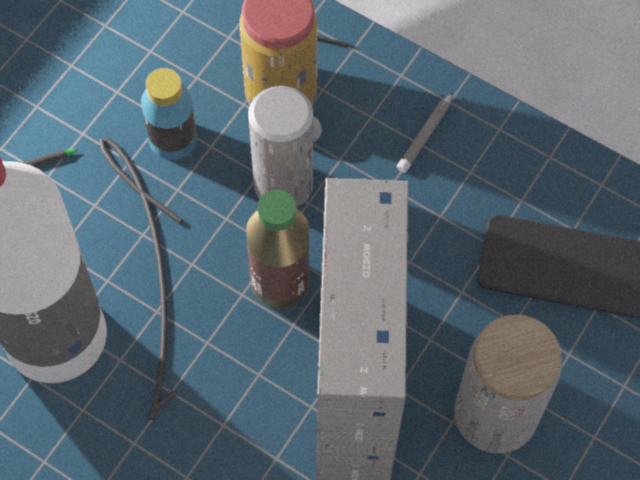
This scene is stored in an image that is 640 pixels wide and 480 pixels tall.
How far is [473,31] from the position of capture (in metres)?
2.36

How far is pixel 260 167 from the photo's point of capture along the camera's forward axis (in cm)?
121.2

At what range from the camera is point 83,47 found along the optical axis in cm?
134.7

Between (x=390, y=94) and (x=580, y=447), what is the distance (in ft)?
1.22

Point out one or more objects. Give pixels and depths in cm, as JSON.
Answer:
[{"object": "pen", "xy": [424, 134], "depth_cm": 129.8}]

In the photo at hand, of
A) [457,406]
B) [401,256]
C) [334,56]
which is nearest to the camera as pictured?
[401,256]

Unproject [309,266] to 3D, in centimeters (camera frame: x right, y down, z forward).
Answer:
(-0.9, 2.3, 121.8)

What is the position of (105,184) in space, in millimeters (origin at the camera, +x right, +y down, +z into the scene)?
(-194, -50, 1285)

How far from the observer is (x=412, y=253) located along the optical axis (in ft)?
4.13

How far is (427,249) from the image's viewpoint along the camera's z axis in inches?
49.60

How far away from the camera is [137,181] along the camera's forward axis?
1.28 meters

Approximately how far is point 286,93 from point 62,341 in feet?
0.89

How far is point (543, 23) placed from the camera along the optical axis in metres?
2.37

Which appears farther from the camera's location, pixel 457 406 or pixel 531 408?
pixel 457 406

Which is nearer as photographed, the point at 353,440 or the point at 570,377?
the point at 353,440

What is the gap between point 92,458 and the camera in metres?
1.18

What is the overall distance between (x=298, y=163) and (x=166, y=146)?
0.14 meters

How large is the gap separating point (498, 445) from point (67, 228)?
0.39m
